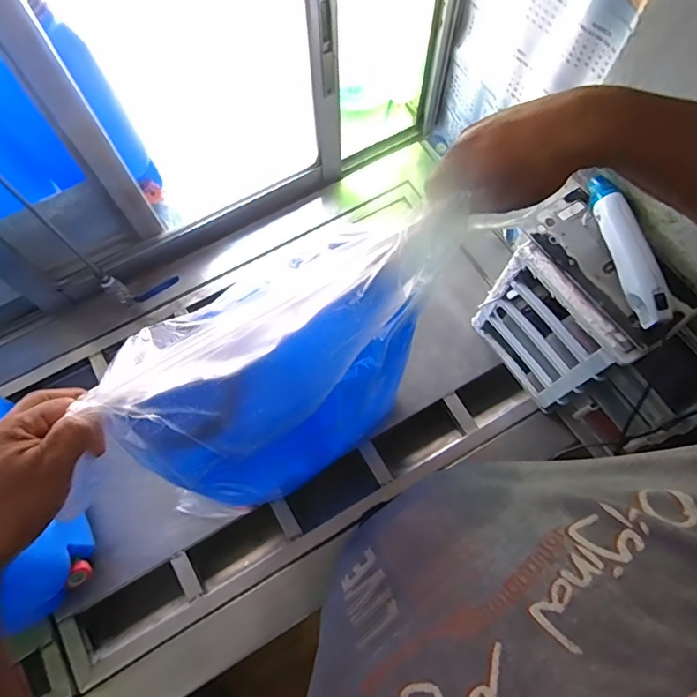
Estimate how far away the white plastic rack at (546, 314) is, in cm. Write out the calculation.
Endpoints: (519, 244), (636, 360)
Real size ≈ 26.8 cm
Size in pixels = √((636 − 519)² + (360 − 244)²) = 165 px
Focal length ≈ 490 px
Depth = focal length × real size ÷ size in pixels = 490 × 26.8 ÷ 165 = 79.6 cm
